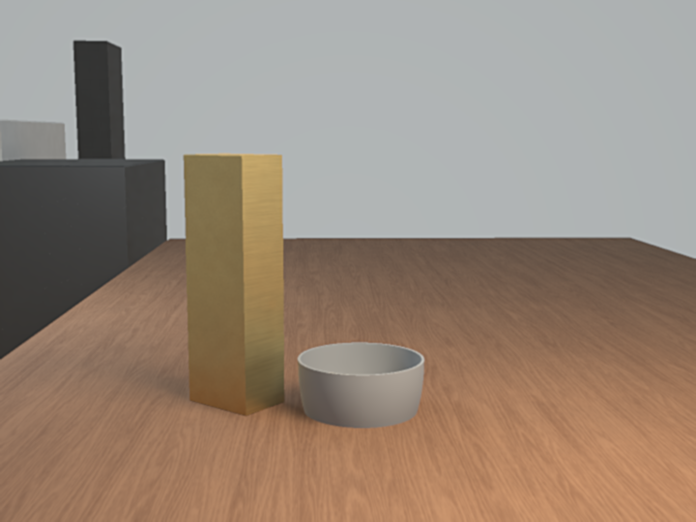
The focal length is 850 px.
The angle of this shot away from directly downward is 82 degrees.
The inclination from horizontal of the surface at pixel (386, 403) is 83 degrees.
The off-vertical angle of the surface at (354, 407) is 8 degrees.
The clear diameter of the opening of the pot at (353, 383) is 115 millimetres.
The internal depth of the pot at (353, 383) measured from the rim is 48 millimetres.
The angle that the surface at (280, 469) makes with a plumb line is 90 degrees.
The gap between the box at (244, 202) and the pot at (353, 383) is 17 millimetres.
